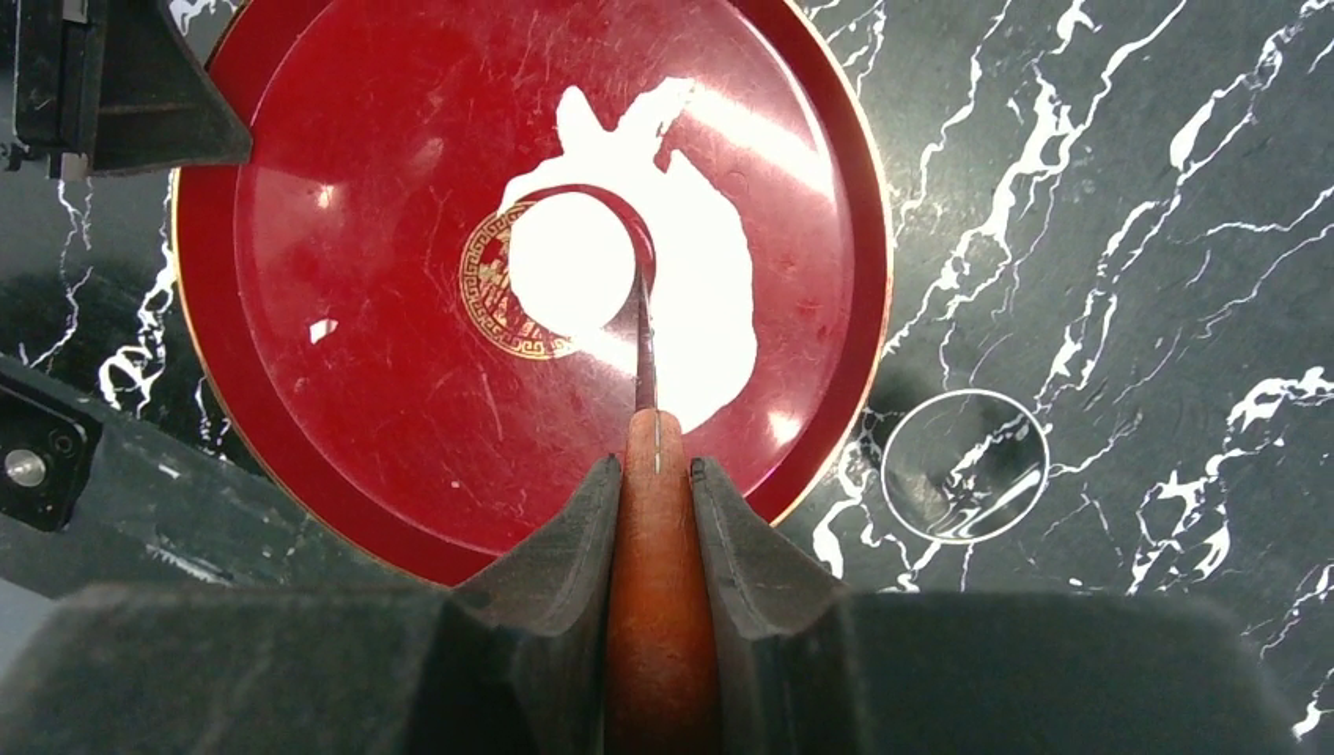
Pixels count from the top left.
[request] Suppose the image is rotated 180 degrees. Which of the round white dumpling wrapper or the brown wooden tool handle would end up nearer the bottom edge?
A: the brown wooden tool handle
B: the round white dumpling wrapper
[reply] B
[request] If you slide a card upward over the picture from the bottom, which of the round white dumpling wrapper or the brown wooden tool handle disappears later?
A: the round white dumpling wrapper
B: the brown wooden tool handle
[reply] A
